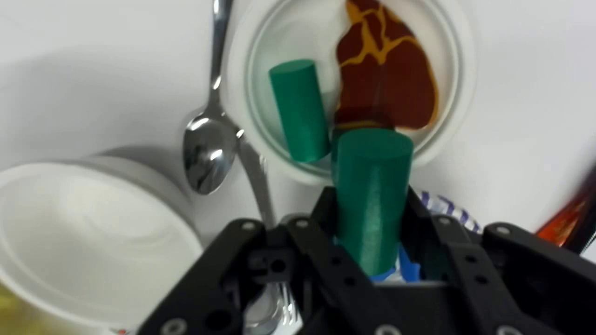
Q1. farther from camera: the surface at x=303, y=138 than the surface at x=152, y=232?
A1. no

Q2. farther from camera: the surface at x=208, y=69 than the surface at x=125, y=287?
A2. no

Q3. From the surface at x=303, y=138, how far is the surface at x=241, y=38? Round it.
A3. about 7 cm

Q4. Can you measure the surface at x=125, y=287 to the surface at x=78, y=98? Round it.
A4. about 16 cm

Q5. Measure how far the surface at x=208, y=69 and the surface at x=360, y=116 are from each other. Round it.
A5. about 10 cm

